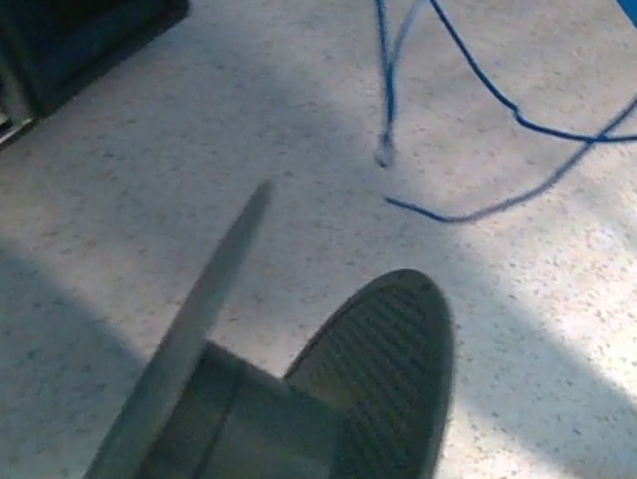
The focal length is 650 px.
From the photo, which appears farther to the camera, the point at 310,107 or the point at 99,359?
the point at 310,107

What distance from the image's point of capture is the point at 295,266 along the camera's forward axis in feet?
1.28

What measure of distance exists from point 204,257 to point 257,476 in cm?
19.5

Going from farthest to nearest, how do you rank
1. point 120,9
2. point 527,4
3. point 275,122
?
point 527,4, point 275,122, point 120,9

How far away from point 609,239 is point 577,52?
0.560 ft

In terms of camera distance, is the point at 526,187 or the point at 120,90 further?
the point at 526,187

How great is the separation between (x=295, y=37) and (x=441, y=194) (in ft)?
0.48

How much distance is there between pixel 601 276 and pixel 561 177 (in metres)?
0.08

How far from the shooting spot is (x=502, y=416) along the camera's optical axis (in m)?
0.41

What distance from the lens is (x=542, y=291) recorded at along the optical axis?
1.506ft

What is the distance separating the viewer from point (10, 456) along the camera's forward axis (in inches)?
11.43

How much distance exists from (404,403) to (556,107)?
0.41 metres

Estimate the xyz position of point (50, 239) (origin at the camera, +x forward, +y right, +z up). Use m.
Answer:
(0.338, -0.145, 0.000)

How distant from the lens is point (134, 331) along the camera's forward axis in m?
0.34

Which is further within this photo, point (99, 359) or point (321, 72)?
point (321, 72)

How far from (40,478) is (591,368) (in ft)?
1.16

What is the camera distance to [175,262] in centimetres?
36.1

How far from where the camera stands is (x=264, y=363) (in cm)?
36.0

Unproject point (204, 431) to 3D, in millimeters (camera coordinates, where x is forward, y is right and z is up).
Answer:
(192, -35, -58)

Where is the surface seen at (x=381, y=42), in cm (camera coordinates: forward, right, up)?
(48.9, 4.4, 14.3)

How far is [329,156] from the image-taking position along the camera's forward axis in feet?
1.42

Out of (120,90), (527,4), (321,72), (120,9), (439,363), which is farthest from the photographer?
(527,4)

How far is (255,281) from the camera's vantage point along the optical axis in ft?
1.24
